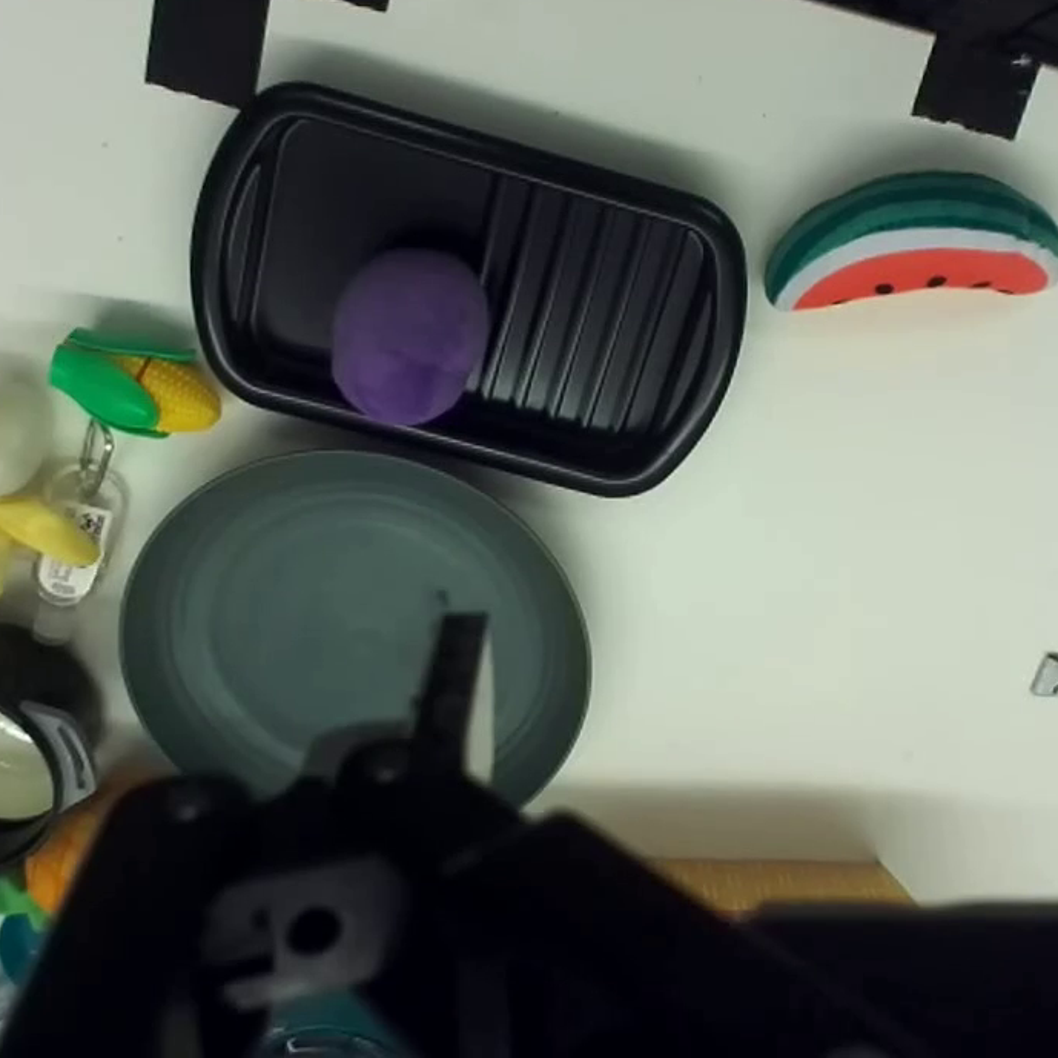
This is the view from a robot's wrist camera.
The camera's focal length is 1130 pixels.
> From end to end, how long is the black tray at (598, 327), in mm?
It measures roughly 260 millimetres.
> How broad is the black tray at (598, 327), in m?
0.150 metres, roughly.
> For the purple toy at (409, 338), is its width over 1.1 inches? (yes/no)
yes
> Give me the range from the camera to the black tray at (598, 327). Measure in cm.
Estimated at 54.6 centimetres.
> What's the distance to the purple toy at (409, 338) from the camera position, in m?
The camera is 0.499 metres from the purple toy at (409, 338).
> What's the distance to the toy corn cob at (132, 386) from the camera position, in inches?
Somewhere near 21.1 inches.
